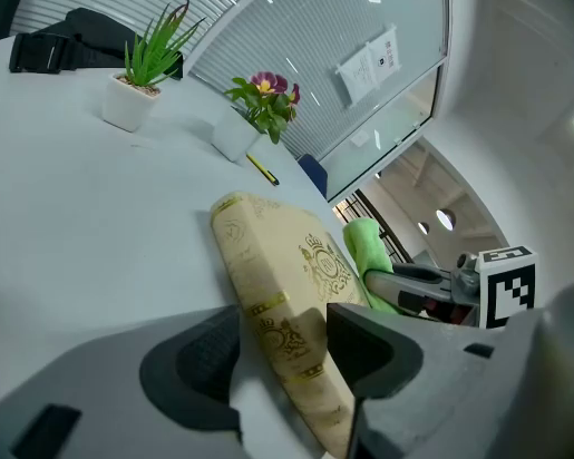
- lens-to-point (255, 252) distance: 11.0 centimetres.
- depth of point (198, 281): 10.3 centimetres.
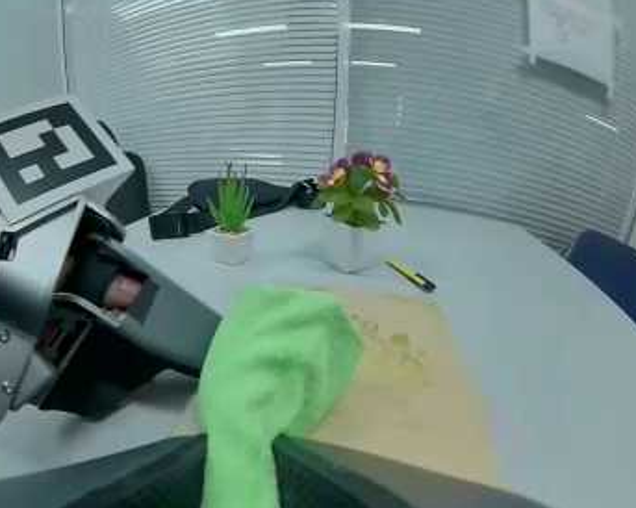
- lens-to-point (19, 260) distance: 6.8 centimetres.
- depth of point (401, 434): 12.1 centimetres.
